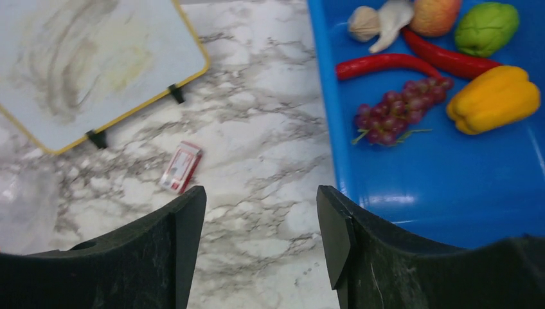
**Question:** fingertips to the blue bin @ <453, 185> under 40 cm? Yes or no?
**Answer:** yes

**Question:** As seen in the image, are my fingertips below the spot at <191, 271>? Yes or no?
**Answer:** no

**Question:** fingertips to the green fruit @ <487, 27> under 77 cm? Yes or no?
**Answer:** yes

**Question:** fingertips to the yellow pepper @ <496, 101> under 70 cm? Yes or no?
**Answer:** yes

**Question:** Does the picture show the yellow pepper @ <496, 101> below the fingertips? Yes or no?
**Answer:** no

